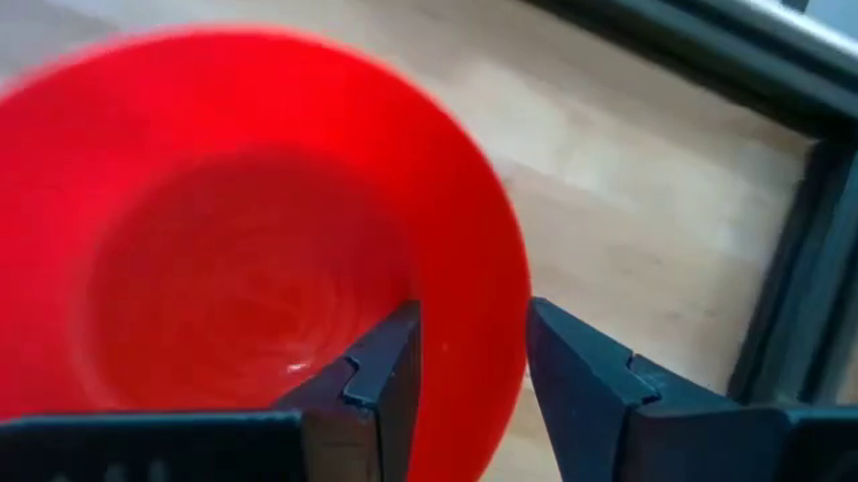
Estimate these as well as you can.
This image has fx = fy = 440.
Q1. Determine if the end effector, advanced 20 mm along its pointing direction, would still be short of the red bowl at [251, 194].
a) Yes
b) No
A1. a) Yes

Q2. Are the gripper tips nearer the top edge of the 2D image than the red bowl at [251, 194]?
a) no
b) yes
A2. a) no

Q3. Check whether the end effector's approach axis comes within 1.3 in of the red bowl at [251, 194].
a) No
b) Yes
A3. a) No

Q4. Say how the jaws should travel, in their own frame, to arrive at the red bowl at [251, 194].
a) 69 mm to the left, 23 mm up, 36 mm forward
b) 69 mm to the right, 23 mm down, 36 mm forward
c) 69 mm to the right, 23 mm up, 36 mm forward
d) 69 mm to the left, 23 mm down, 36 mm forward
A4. a) 69 mm to the left, 23 mm up, 36 mm forward

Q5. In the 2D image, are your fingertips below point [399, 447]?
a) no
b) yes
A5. a) no

